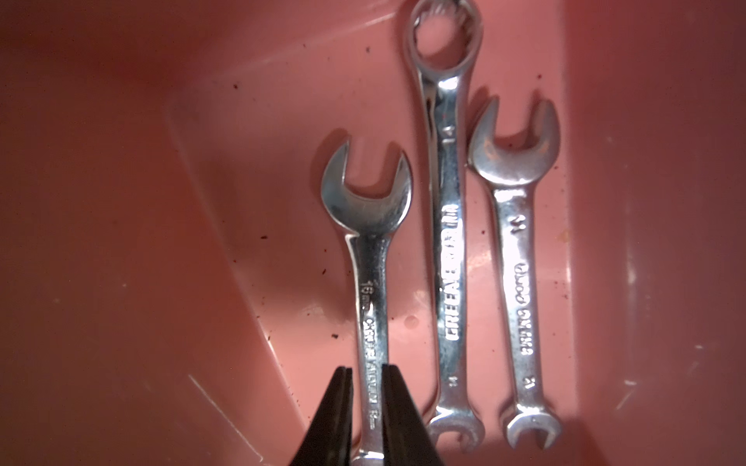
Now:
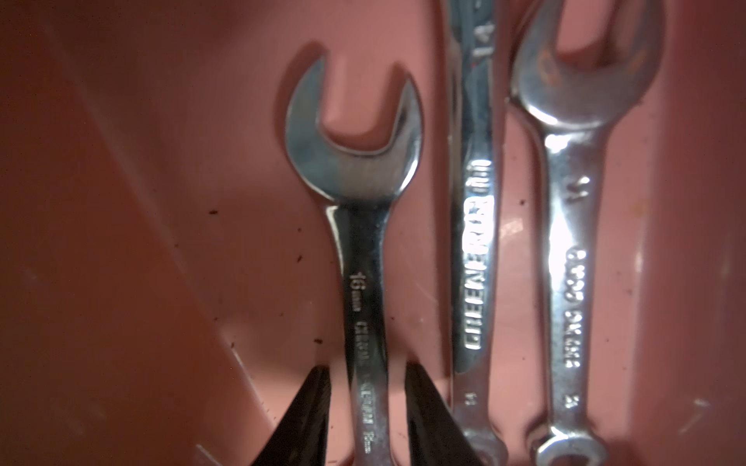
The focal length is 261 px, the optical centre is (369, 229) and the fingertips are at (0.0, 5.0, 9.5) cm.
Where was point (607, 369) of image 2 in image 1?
[557, 358]
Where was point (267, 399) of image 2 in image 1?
[293, 384]
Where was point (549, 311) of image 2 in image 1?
[506, 310]
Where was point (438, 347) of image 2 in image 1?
[427, 337]
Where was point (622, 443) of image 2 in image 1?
[575, 421]
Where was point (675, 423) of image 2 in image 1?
[612, 402]
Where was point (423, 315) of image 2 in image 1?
[415, 313]
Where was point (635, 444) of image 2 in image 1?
[585, 422]
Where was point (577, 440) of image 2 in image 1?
[537, 416]
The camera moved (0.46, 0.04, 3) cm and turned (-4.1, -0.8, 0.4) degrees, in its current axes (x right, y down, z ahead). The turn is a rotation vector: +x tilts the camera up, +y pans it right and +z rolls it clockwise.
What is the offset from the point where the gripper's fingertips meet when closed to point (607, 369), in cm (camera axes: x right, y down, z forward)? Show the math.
Match in image 1: (557, 358)
Lens distortion: small
Without the rotation = (557, 358) rotated by (4.1, 0.8, -0.4) degrees = (557, 335)
Parallax in x = 557 − 607 = -50 px
Pixels from centre = 557 − 369 = 188 px
Depth = (focal length × move right − pixels from centre × move ahead) / parallax = (261 × 0.46 − 188 × 3) / (-50) = (120.06 − 564) / (-50) = -443.94 / (-50) = 8.9 cm
Right of the camera ≈ 8.1 cm
Down from the camera ≈ 4.5 cm
From the fingertips = (right, down, depth) − fingertips = (8.1, 4.5, 8.9) − (0.0, 5.0, 9.5) = (8.1, -0.5, -0.6) cm
Between the fingers? no
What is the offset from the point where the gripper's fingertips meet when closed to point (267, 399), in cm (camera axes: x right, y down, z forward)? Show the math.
Match in image 1: (293, 384)
Lens distortion: small
Without the rotation = (293, 384) rotated by (4.1, 0.8, -0.4) degrees = (301, 360)
Parallax in y = 360 − 399 = -39 px
Pixels from centre = 360 − 229 = 131 px
Depth = (focal length × move down − pixels from centre × move ahead) / parallax = (261 × 0.04 − 131 × 3) / (-39) = (10.44 − 393) / (-39) = -382.56 / (-39) = 9.8 cm
Right of the camera ≈ -3.8 cm
Down from the camera ≈ 6.0 cm
From the fingertips = (right, down, depth) − fingertips = (-3.8, 6.0, 9.8) − (0.0, 5.0, 9.5) = (-3.8, 1.0, 0.3) cm
Between the fingers? maybe
